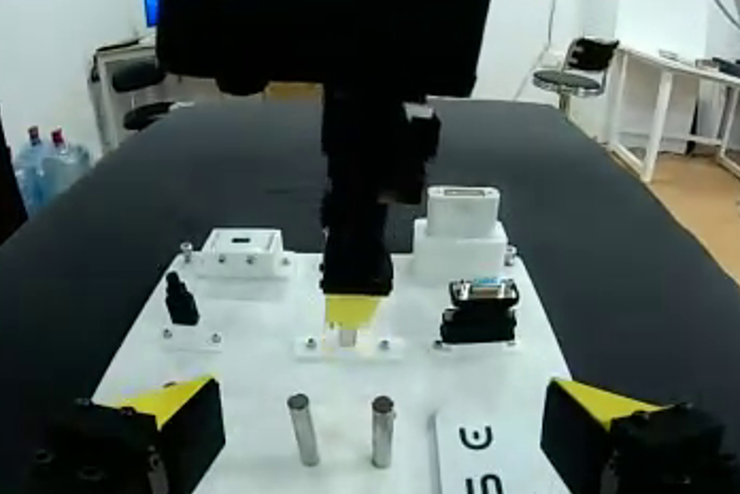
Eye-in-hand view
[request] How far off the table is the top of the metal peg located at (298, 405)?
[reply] approximately 4.9 centimetres
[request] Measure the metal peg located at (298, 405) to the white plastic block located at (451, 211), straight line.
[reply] approximately 16.1 centimetres
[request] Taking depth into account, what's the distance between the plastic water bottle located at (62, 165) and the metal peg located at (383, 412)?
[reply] approximately 195.3 centimetres
